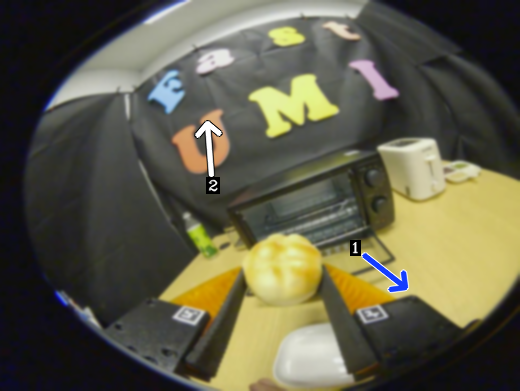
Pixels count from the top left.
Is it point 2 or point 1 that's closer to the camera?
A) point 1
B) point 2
A)
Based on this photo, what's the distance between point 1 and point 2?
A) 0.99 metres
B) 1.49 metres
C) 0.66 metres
A)
